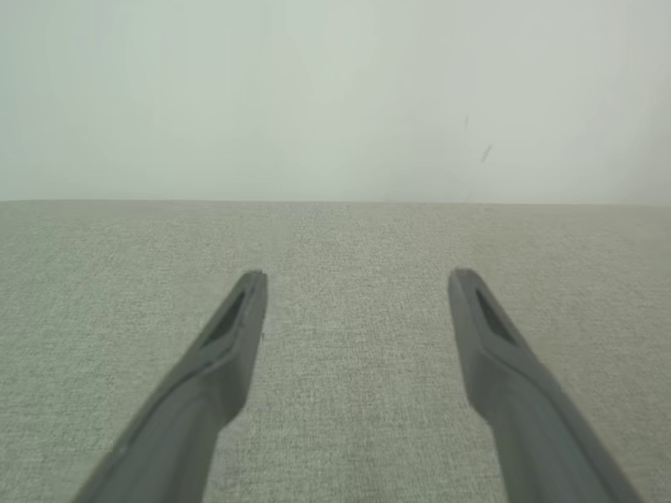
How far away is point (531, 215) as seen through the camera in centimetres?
40.3

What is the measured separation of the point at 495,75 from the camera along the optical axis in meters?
0.526

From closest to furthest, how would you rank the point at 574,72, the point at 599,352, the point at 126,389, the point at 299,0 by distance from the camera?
the point at 126,389, the point at 599,352, the point at 299,0, the point at 574,72

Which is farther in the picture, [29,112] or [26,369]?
[29,112]

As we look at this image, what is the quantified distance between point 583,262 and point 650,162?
0.390 meters

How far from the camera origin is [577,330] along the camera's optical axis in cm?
25.1

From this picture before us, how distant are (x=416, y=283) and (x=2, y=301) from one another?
0.246 m

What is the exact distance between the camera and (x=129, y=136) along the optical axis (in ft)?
1.708

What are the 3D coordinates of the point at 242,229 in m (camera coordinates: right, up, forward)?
(-0.071, 0.017, 0.347)

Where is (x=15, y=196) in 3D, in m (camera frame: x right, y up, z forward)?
(-0.378, 0.065, 0.537)

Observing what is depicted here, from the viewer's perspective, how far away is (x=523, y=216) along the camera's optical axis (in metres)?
0.398

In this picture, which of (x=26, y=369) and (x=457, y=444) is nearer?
(x=457, y=444)

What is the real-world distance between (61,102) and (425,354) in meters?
0.486

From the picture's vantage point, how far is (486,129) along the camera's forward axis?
21.83 inches

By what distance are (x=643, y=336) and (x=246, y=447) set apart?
0.228 meters

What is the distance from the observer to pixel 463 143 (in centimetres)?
56.1

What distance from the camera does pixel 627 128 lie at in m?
0.569

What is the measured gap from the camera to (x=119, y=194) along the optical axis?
21.60 inches

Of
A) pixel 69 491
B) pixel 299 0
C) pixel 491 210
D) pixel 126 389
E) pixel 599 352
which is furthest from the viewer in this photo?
pixel 299 0

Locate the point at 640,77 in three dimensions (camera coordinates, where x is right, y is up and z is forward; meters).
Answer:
(0.376, 0.215, 0.541)

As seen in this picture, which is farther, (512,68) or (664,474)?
(512,68)

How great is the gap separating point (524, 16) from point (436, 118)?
0.470ft

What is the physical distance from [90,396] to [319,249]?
0.552ft
